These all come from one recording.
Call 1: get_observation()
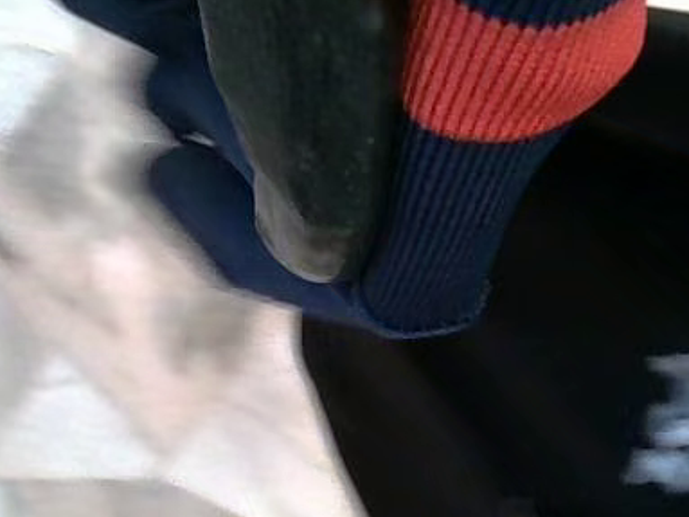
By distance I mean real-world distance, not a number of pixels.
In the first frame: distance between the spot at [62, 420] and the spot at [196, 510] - 193 mm
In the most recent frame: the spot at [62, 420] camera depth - 768 mm
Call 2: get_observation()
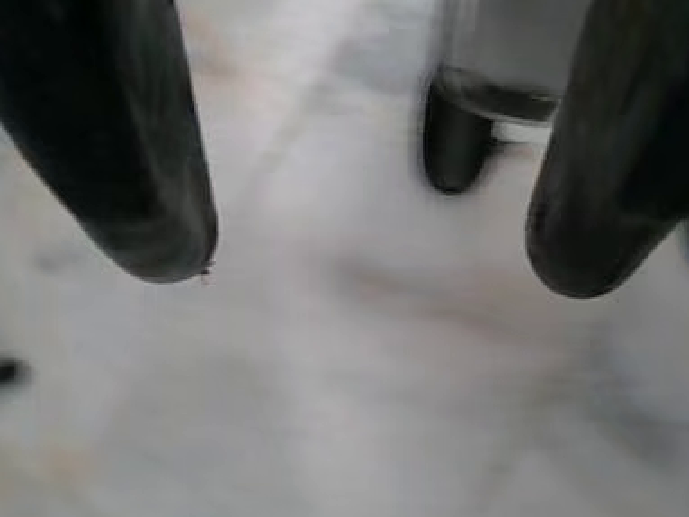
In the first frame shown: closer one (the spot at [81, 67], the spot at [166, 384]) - The spot at [81, 67]
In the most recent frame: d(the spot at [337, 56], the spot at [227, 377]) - 283 mm
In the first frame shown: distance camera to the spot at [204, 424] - 801 mm
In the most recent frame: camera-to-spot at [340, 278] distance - 607 mm
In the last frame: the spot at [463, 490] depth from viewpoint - 586 mm
